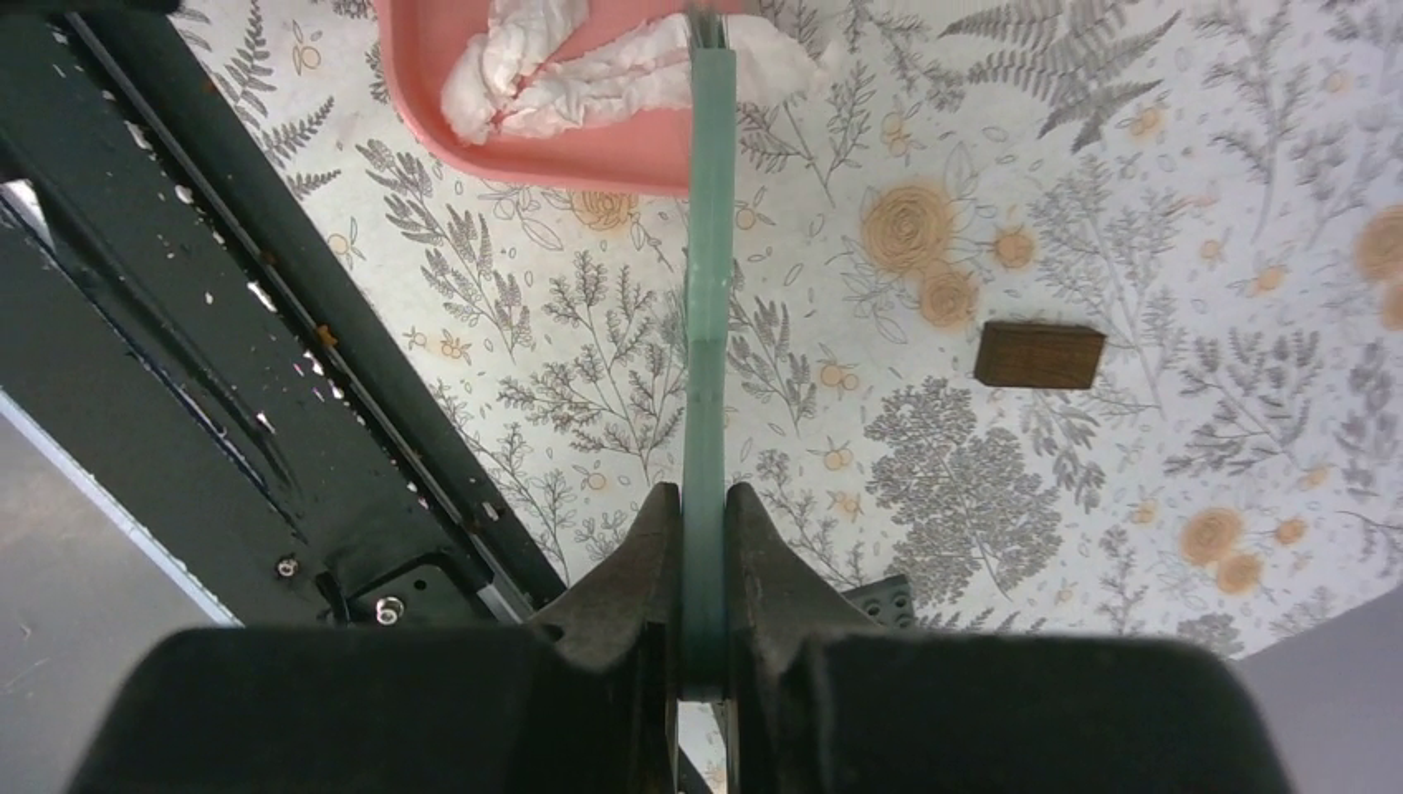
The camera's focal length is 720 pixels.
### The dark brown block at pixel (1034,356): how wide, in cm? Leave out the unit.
3.2

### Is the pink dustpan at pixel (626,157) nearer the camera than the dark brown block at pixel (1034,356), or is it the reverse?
pink dustpan

